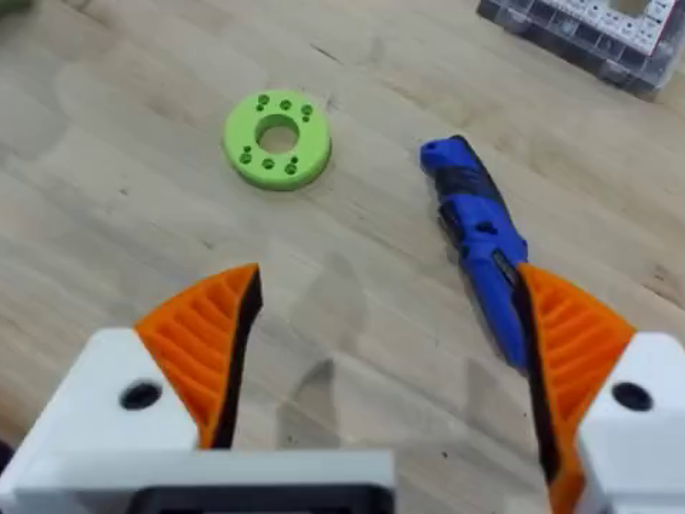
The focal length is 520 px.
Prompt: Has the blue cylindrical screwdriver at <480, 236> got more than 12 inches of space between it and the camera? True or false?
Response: true

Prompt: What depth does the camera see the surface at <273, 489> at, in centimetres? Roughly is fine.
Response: 10 centimetres

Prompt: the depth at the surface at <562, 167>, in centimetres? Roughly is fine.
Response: 47 centimetres

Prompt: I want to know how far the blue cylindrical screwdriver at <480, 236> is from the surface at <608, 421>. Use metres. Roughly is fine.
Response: 0.30 metres

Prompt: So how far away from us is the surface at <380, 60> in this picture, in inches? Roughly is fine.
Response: 19 inches

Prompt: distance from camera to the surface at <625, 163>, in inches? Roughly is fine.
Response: 19 inches

